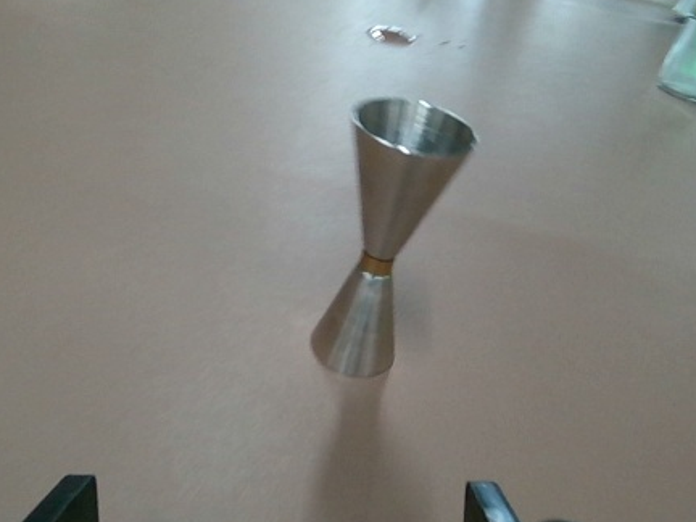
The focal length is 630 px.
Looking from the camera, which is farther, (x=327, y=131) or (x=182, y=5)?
(x=182, y=5)

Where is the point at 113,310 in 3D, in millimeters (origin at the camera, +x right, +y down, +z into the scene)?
(-112, 23, 292)

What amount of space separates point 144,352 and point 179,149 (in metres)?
0.198

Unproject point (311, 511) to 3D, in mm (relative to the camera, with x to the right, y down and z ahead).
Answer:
(-14, 93, 229)

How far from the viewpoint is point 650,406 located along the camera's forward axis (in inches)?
12.31

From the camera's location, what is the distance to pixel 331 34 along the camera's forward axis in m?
0.713

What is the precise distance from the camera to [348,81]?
0.602 meters

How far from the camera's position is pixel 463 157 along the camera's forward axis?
0.228 metres

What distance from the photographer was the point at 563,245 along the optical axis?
42.6 centimetres

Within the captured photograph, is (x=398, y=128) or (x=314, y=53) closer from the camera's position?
(x=398, y=128)

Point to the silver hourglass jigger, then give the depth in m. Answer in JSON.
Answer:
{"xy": [384, 231], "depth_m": 0.251}

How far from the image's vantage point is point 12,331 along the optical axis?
10.59 inches

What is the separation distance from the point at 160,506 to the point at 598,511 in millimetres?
174

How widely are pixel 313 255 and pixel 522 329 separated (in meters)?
0.123

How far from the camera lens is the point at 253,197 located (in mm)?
400

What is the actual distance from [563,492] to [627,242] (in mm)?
243

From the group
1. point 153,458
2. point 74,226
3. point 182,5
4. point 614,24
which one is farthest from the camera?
point 614,24

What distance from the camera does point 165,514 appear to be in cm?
21.6
